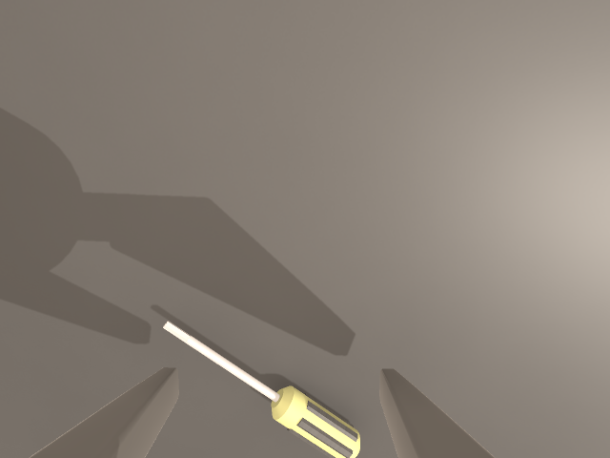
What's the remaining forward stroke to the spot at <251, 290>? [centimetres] It's 1 centimetre.
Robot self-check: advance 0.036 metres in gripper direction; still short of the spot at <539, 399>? no
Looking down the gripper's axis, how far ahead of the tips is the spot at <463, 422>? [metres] I'd say 0.02 metres.
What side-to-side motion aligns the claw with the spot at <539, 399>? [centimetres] 10 centimetres to the right, approximately.
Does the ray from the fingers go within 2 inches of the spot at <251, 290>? yes
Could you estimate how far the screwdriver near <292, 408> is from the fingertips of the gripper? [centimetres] approx 2 centimetres
